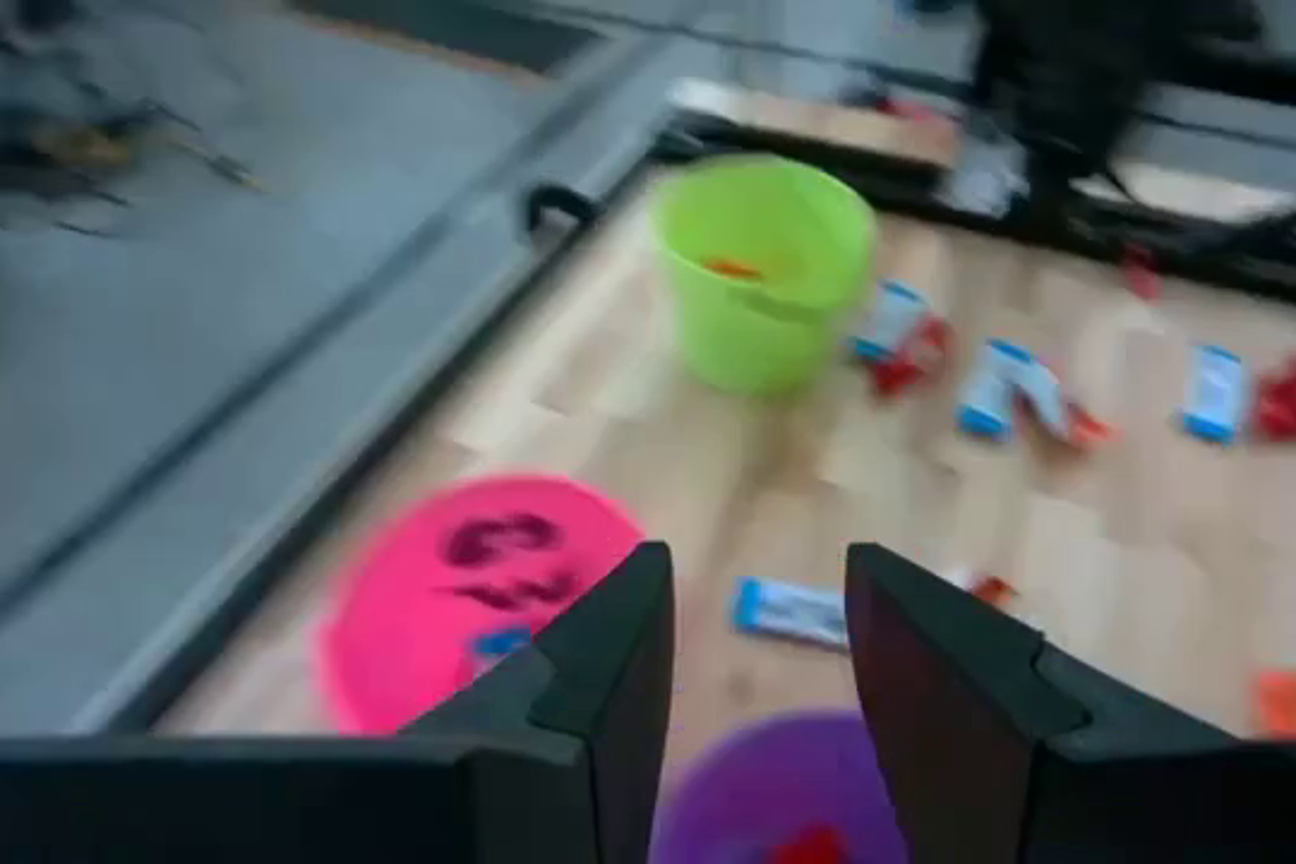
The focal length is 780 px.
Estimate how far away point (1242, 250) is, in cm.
62.9
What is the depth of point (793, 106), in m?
0.85
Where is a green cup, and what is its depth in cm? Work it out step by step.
Position in the image: (757, 212)
Edges: (764, 157), (764, 392)
Size in pixels = 392 - 157 = 235 px
Physical size ≈ 17.4 cm
Depth = focal length · physical size / size in pixels = 780 · 17.4 / 235 = 57.8 cm
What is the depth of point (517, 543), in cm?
40.7
